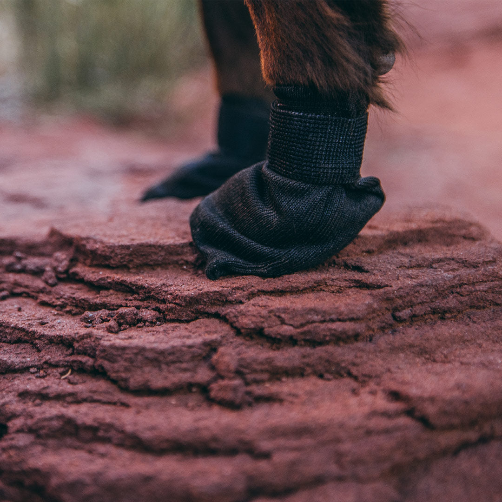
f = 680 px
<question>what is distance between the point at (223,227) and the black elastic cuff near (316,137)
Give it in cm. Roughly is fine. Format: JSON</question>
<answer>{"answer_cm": 6}</answer>
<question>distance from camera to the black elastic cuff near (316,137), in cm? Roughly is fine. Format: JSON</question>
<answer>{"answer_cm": 27}</answer>
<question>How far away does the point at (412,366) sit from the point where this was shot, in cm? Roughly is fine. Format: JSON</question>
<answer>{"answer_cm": 26}</answer>
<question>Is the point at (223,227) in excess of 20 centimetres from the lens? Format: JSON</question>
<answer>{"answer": true}</answer>
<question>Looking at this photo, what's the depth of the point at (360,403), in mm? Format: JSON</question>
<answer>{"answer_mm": 244}</answer>
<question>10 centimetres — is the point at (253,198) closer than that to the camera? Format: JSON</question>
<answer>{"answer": false}</answer>
